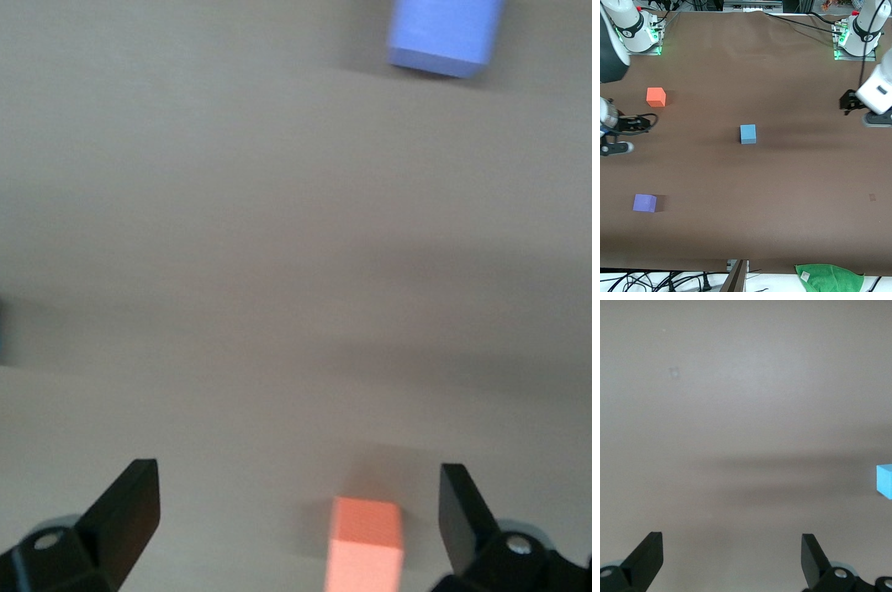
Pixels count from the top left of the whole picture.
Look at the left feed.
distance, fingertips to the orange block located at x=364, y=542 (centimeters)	30.2
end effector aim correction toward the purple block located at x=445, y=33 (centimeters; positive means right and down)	+8.2, -20.8
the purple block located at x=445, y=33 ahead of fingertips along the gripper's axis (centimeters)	15.6
